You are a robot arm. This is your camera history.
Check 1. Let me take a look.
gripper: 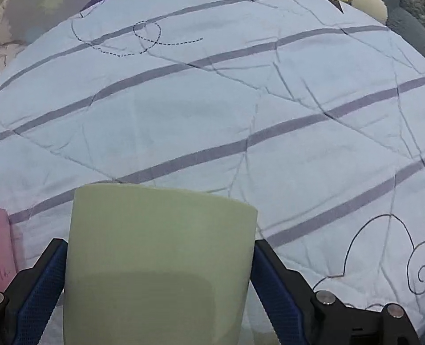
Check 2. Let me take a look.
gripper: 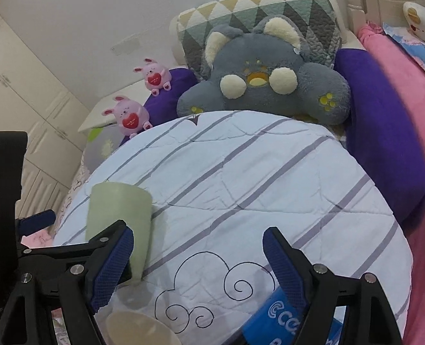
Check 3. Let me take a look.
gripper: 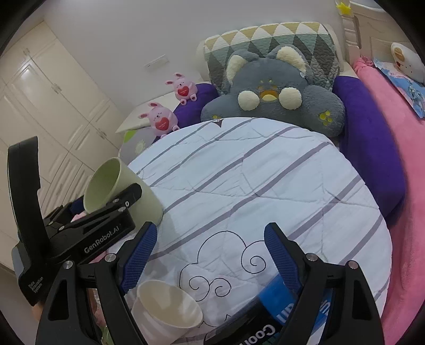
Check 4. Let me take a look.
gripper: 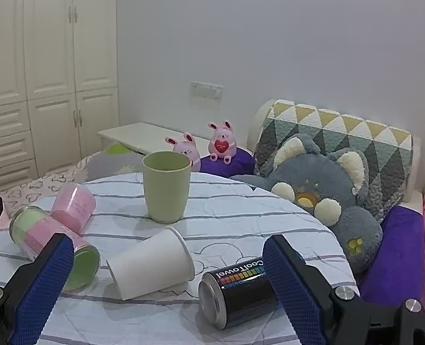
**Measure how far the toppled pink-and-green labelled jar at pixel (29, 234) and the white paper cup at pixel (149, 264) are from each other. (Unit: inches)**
6.5 inches

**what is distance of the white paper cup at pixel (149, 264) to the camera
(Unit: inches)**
11.1 inches

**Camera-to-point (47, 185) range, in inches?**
54.5 inches

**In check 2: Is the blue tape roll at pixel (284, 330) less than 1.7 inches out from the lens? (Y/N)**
N

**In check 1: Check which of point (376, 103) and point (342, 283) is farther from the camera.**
point (376, 103)

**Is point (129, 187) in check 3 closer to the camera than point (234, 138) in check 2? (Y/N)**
Y

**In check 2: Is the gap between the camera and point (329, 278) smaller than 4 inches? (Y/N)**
Y

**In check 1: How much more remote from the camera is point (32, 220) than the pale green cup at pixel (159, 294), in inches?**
2.5 inches

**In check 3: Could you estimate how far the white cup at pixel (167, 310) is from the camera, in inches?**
4.7 inches

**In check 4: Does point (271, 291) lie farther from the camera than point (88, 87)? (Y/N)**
N

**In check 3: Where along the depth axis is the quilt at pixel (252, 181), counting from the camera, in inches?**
8.0 inches

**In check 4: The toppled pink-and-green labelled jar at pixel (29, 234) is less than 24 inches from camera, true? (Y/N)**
Y

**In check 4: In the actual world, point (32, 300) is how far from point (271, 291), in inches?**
9.6 inches

